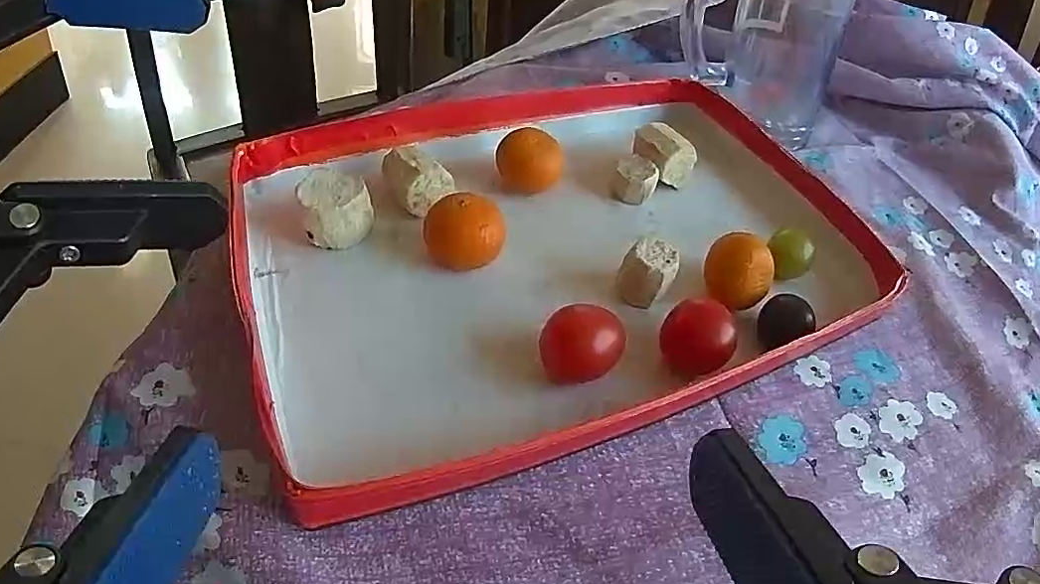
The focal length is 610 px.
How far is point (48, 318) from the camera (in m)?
1.14
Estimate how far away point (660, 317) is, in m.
0.26
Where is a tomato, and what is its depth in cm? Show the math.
Pixel: (582, 338)
Opposite edges: (539, 344), (625, 344)
Span in the image = 625 − 539 = 86 px
Real span ≈ 3.3 cm
Distance from the camera = focal length × real span / span in the image = 610 × 3.3 / 86 = 23.4 cm
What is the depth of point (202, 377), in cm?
23.3
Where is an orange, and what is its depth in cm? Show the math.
Pixel: (465, 229)
Opposite edges: (423, 231), (505, 231)
Span in the image = 505 − 423 = 82 px
Real span ≈ 3.6 cm
Distance from the camera = focal length × real span / span in the image = 610 × 3.6 / 82 = 26.8 cm
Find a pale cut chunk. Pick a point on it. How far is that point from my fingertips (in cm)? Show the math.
Where the fingertips would meet: at (454, 429), depth ≈ 12.9 cm
Pale cut chunk: at (338, 212), depth ≈ 27.1 cm
Ahead = object depth − fingertip depth = 27.1 − 12.9 = 14.2 cm
Right of the fingertips ≈ -5.1 cm
Down from the fingertips ≈ -5.9 cm
Total distance = √(ahead² + right² + down²) = √(14.2² + (-5.1)² + (-5.9)²) = 16.2 cm
